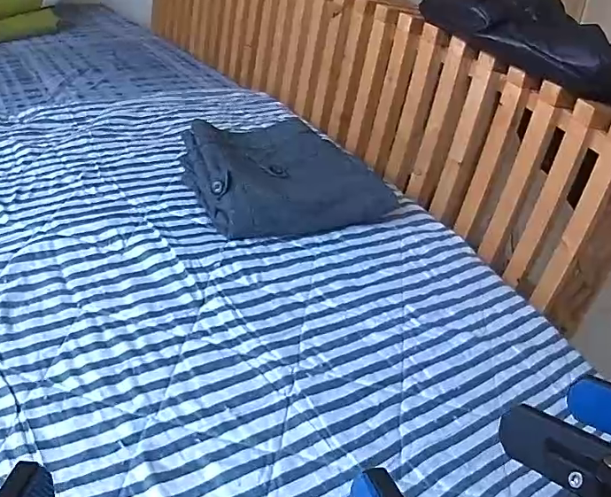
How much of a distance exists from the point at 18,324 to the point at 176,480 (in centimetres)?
29.0

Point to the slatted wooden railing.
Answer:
[466,103]

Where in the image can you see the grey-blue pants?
(282, 176)

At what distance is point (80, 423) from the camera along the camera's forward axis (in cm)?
51.2

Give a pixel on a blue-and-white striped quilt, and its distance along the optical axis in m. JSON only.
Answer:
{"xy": [112, 342], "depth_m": 0.615}

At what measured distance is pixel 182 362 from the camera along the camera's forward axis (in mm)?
616

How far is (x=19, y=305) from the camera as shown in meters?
0.625

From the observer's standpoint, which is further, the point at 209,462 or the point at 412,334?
the point at 412,334

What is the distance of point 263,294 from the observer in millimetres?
750

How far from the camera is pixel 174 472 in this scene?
1.625 feet

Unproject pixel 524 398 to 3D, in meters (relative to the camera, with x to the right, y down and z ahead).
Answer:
(0.316, 0.197, 0.705)

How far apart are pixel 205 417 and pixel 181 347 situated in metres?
0.107

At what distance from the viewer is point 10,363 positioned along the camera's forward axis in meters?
0.549

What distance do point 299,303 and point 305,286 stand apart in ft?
0.128

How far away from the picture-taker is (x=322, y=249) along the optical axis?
874 mm

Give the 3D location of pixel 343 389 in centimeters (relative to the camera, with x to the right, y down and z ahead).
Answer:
(4.8, 16.7, 64.2)

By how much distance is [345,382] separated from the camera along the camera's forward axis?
0.652 metres

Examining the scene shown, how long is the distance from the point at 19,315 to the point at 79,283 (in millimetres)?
99

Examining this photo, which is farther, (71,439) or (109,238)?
(109,238)
